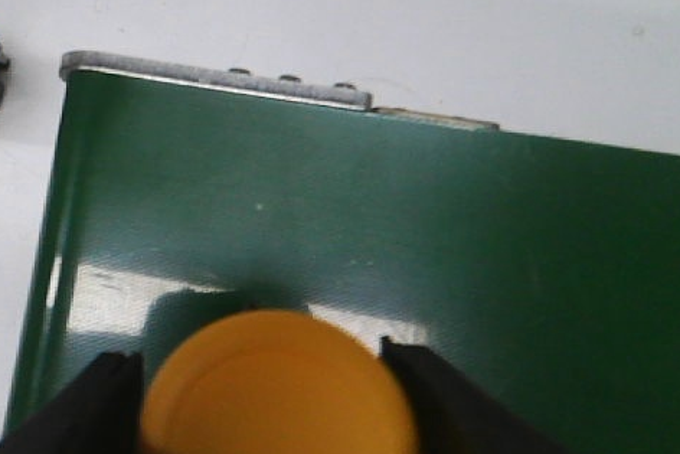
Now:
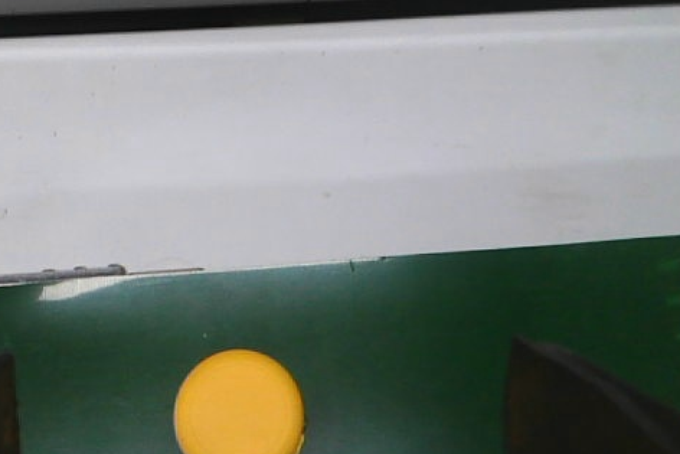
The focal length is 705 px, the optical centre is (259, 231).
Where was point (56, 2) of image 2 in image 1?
out of view
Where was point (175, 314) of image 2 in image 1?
[437, 191]
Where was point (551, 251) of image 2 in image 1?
out of view
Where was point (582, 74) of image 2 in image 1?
out of view
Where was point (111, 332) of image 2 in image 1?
[331, 196]
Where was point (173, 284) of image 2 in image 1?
[443, 140]
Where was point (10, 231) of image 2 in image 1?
out of view
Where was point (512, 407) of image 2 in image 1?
on the gripper
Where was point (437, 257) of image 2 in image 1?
out of view
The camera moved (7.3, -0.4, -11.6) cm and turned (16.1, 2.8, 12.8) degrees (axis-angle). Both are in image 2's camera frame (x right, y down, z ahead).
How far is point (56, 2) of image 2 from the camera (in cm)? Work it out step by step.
In image 1: out of view, so can't triangulate
Estimated depth ≈ 41.9 cm
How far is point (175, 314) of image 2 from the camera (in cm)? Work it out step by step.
In image 1: (437, 191)
Lens distortion: small
Without the rotation = (437, 191) rotated by (-16.1, -2.8, -12.8) degrees = (412, 354)
Shift in x = 412 - 175 = 237 px
Pixels from centre = 412 - 259 = 153 px
Depth = (focal length × move right - pixels from centre × move ahead) / shift = (705 × 7.3 - 153 × (-11.6)) / 237 = (5146.5 - (-1774.8)) / 237 = 6921.3 / 237 = 29.2 cm
